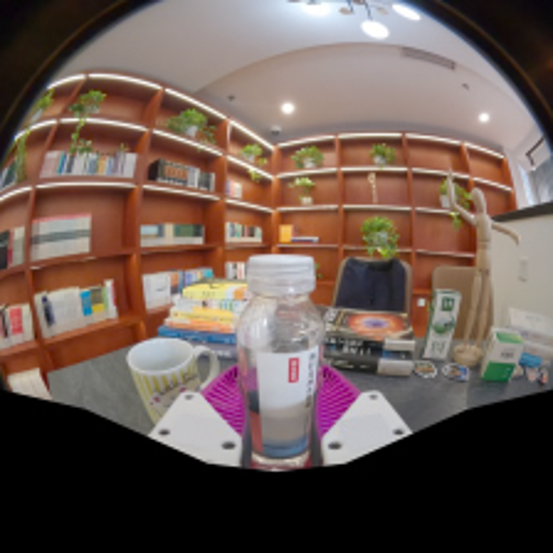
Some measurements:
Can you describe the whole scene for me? A wide fisheye view shows a room lined with reddish-brown wooden bookshelves holding books and green potted plants. In front is a dark table with a patterned mug, stacks of books, a wooden mannequin figure and a few small boxes. A clear bottle stands at the front between the gripper's jaws.
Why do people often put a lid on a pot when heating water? A lid traps heat and steam, so the water boils sooner and uses less energy.
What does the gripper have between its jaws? A clear plastic bottle
From the camera's point of view, how much farther is pixel <114, 169> than the white cap located at <280, 270> in m? about 0.81m
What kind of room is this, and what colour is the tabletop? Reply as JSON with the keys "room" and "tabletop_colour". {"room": "library or study", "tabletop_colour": "dark grey"}
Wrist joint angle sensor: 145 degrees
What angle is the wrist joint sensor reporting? 145 degrees
